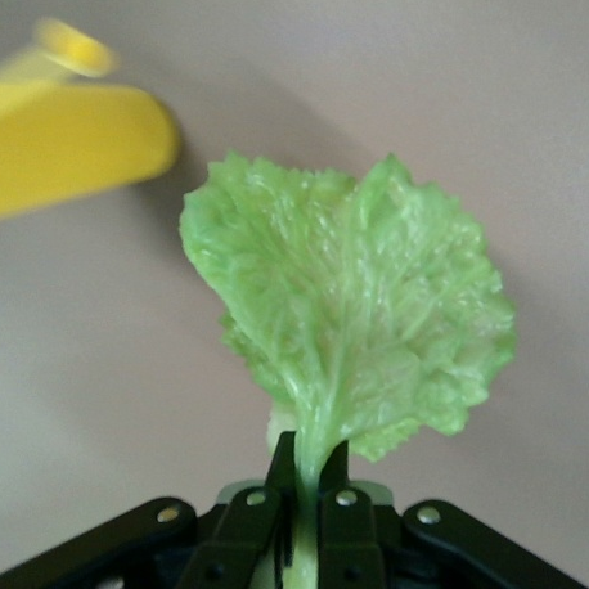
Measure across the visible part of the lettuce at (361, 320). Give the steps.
Physical span: about 7.3 cm
Edges: (247, 363), (495, 271)
Span in pixels = sqrt((495 - 247)^2 + (363 - 271)^2) = 265 px
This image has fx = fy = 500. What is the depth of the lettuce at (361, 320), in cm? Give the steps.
Depth = focal length * physical span / span in pixels = 500 * 7.3 / 265 = 13.8 cm
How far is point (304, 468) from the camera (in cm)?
12.6
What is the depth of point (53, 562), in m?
0.10
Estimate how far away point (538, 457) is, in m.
0.28
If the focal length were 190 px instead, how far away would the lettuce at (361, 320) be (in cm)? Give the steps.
Depth = focal length * physical span / span in pixels = 190 * 7.3 / 265 = 5.2 cm
